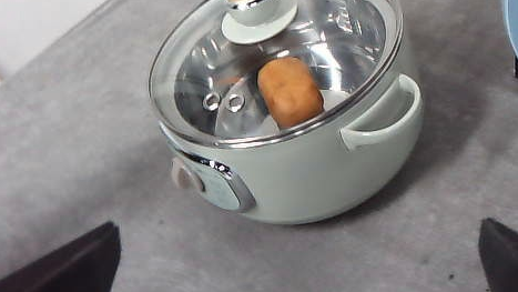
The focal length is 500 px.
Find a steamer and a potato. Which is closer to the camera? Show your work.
Steamer: pixel (291, 129), depth ≈ 37.7 cm
Potato: pixel (291, 91), depth ≈ 46.8 cm
Comparison: 37.7 < 46.8
Answer: steamer
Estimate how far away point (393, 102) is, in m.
0.400
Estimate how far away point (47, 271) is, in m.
0.088
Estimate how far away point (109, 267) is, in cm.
10.6
